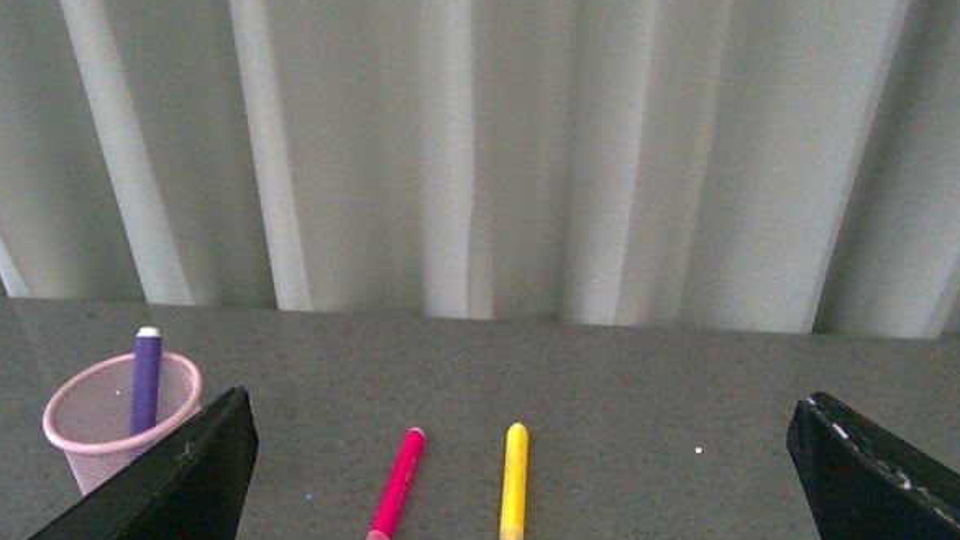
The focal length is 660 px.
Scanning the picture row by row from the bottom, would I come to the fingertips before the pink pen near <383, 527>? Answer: no
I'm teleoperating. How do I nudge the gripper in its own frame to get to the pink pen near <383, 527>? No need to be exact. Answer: left: 6 cm, down: 29 cm, forward: 20 cm
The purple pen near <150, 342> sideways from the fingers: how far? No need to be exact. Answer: left: 19 cm
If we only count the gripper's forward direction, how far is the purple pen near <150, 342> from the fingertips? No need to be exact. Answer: 23 cm
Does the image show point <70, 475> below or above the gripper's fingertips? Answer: below
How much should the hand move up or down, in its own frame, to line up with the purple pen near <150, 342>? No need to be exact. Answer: down: 16 cm
